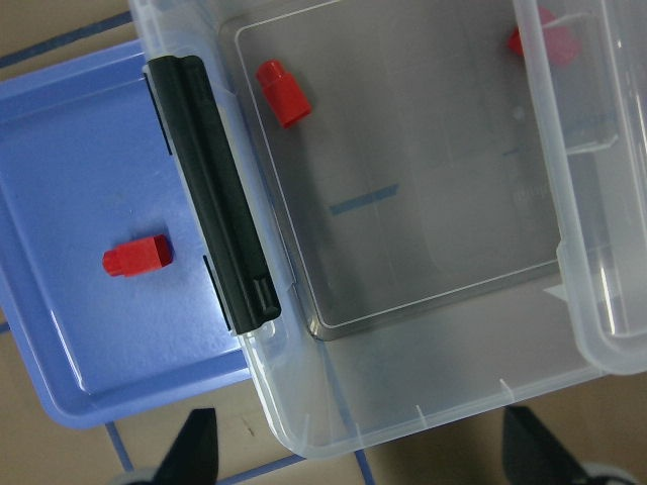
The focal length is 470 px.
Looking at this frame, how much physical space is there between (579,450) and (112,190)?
1.841 feet

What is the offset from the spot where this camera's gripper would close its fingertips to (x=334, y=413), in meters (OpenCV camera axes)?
(-0.007, 0.073, 0.198)

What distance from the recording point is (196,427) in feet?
0.424

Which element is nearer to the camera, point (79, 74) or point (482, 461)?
point (79, 74)

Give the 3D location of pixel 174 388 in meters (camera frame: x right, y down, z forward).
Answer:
(-0.152, 0.146, 0.464)

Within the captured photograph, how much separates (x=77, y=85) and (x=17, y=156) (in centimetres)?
9.4

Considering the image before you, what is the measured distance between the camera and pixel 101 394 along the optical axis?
479 mm

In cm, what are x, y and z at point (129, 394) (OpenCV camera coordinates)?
(-19.9, 15.4, 47.0)

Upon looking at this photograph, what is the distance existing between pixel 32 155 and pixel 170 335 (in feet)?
0.724

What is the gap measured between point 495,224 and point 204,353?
325 millimetres

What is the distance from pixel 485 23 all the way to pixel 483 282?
254 millimetres

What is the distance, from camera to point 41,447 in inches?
19.26

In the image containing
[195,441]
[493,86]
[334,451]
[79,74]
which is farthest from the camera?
[493,86]

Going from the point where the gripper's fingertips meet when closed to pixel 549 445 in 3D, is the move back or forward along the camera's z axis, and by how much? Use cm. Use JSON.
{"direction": "back", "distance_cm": 4.1}

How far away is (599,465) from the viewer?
0.505 metres

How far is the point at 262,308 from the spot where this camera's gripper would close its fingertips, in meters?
0.157

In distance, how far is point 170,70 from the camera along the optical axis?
285 mm

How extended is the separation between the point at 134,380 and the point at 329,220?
0.850 ft

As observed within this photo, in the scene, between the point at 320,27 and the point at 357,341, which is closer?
the point at 320,27

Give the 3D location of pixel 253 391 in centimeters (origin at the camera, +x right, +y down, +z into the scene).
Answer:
(-7.8, 15.7, 48.9)

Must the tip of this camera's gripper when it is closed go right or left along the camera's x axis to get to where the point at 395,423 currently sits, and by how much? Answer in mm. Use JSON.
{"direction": "right", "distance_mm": 35}

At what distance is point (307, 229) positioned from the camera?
46.8cm

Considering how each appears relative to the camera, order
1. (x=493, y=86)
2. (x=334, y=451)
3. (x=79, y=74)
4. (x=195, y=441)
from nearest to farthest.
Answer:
1. (x=195, y=441)
2. (x=334, y=451)
3. (x=79, y=74)
4. (x=493, y=86)

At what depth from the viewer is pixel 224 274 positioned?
29.9 cm

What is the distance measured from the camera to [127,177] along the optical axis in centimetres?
45.7

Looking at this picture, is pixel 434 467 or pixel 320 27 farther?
pixel 434 467

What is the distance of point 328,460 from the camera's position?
1.644 feet
